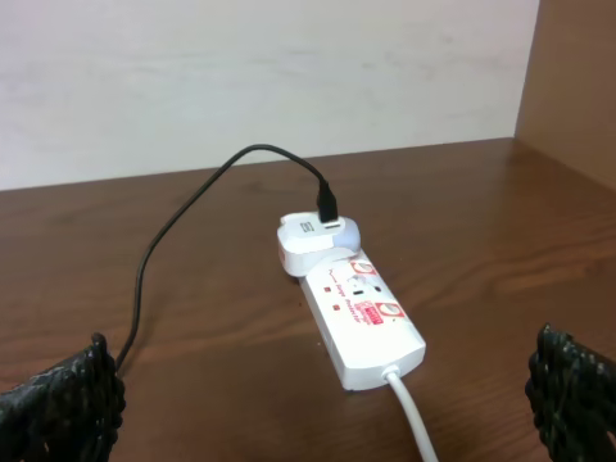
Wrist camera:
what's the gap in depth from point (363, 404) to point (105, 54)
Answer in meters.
0.225 m.
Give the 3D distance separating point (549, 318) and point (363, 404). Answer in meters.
Approximately 0.181 m.
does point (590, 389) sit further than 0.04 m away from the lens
yes
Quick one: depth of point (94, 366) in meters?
Roughly 0.089 m.
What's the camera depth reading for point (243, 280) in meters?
Roughly 0.385 m from the viewpoint.
